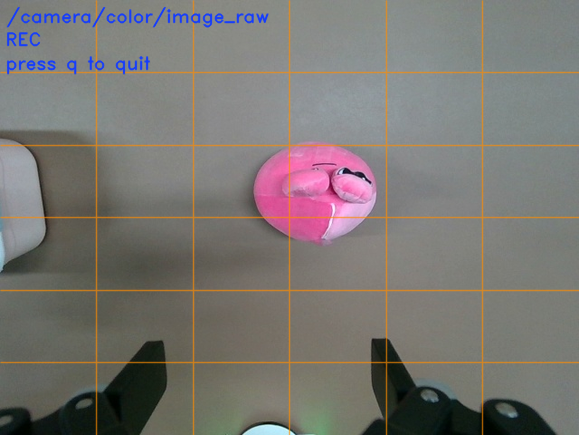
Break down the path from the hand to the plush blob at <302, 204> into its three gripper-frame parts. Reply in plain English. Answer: The fingertips need to go 2.9 cm right, 4.2 cm up and 32.6 cm forward.
